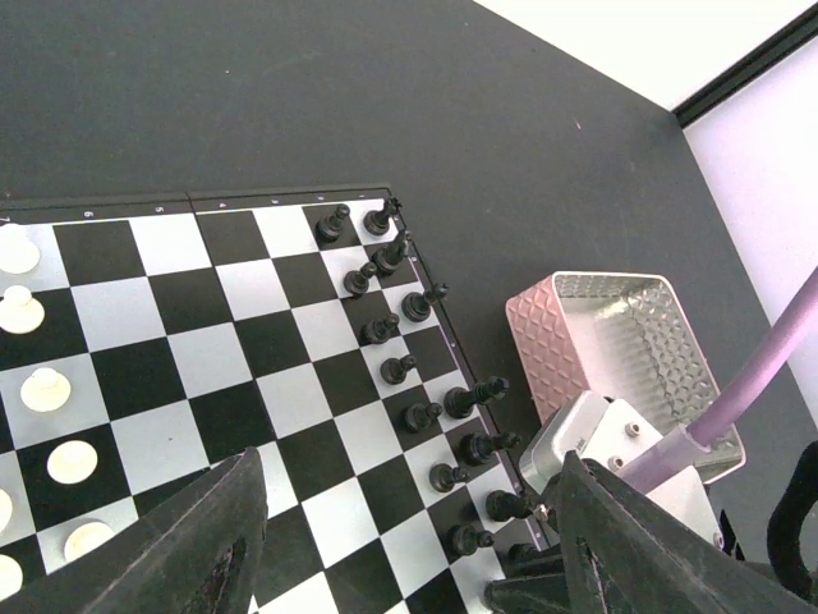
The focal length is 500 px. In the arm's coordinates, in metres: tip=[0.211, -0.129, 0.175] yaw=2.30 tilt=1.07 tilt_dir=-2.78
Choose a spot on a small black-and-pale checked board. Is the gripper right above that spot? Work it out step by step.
Small black-and-pale checked board: at (202, 325)
Spot straight below the gripper: (214, 540)
Offset right in the image ≈ -0.024 m
Offset up in the image ≈ 0.094 m
Image right, in the arm's axes = (cos(yaw), sin(yaw)) = (cos(2.30), sin(2.30)) = (-0.666, 0.746)
Image up, in the arm's axes = (-sin(yaw), cos(yaw)) = (-0.746, -0.666)
Move = offset right * image right + offset up * image up = -0.024 * (-0.666, 0.746) + 0.094 * (-0.746, -0.666) = (-0.054, -0.081) m
Goal = tip + move = (0.211, -0.129) + (-0.054, -0.081) = (0.157, -0.210) m
Length of the move = sqrt((-0.054)^2 + (-0.081)^2) = 0.097 m
Lined up (within 0.02 m)? 0.097 >= 0.02, so no
